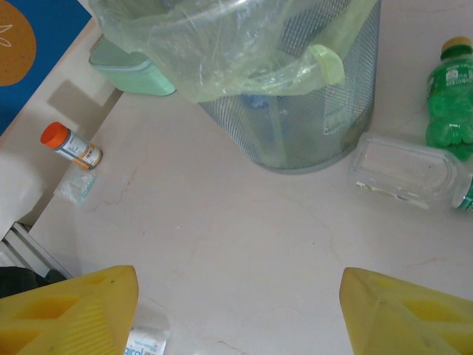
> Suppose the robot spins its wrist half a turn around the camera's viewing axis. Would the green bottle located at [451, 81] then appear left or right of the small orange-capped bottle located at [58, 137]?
left
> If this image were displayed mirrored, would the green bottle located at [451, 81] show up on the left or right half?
left
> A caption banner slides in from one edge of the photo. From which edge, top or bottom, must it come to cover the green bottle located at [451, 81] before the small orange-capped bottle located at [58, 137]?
top
